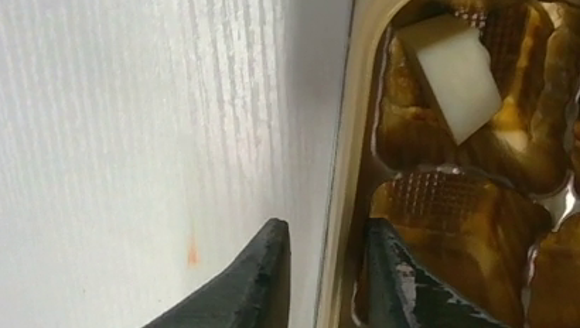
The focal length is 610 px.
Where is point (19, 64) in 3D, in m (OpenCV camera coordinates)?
(-0.079, -0.029, 0.183)

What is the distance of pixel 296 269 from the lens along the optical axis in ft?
0.686

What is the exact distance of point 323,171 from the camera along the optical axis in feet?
0.627

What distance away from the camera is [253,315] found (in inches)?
3.47

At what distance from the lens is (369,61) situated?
0.112 m

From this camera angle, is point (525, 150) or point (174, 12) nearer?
point (525, 150)

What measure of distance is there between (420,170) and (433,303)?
0.165 feet

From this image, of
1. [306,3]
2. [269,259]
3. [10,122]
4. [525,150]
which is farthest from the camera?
[10,122]

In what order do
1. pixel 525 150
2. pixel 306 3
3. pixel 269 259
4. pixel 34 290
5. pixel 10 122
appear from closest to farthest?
pixel 269 259, pixel 525 150, pixel 306 3, pixel 10 122, pixel 34 290

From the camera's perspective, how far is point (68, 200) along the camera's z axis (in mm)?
204

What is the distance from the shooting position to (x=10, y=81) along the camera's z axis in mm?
186

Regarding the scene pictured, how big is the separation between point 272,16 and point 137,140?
0.058 meters

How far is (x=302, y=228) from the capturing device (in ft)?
0.661

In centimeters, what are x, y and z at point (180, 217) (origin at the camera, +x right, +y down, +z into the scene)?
(-3.5, 1.7, 20.4)

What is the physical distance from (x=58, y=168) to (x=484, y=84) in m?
0.134

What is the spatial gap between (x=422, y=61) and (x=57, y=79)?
109 millimetres

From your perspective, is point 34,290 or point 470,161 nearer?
point 470,161

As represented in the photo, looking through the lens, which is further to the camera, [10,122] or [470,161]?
[10,122]

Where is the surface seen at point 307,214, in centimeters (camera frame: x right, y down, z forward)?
(0.6, 1.6, 19.9)

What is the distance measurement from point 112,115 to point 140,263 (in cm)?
5.5

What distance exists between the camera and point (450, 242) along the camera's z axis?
0.173 metres

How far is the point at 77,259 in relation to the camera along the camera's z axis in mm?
215
